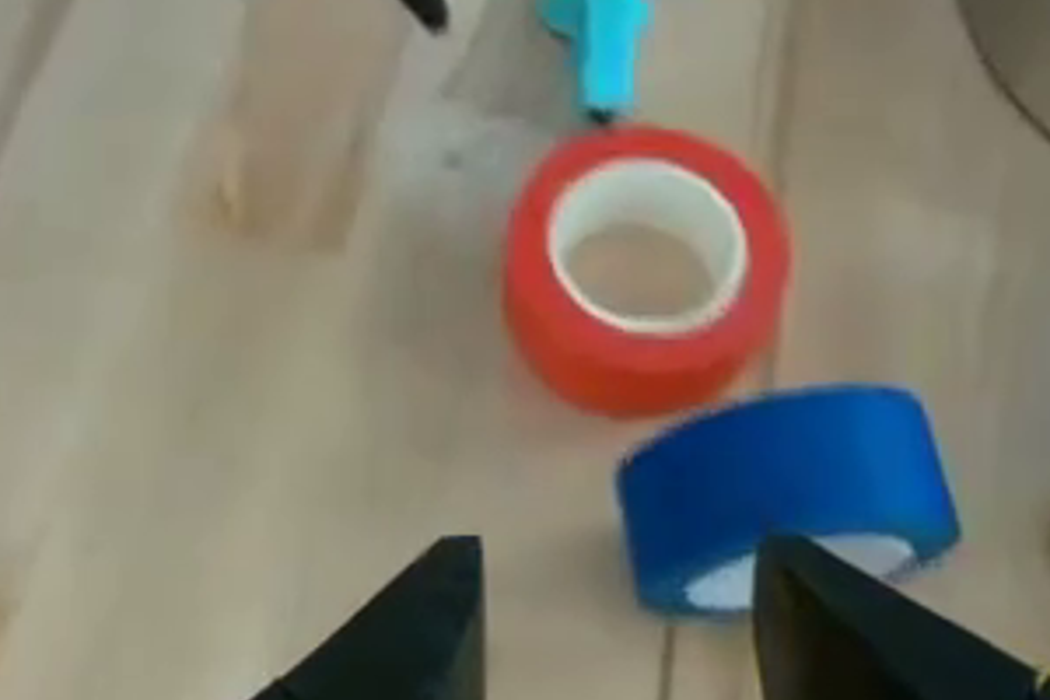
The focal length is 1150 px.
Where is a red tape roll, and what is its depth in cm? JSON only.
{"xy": [631, 362], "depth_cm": 23.6}
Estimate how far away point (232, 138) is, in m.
0.28
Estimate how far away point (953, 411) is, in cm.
26.2
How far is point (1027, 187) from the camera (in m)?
0.29
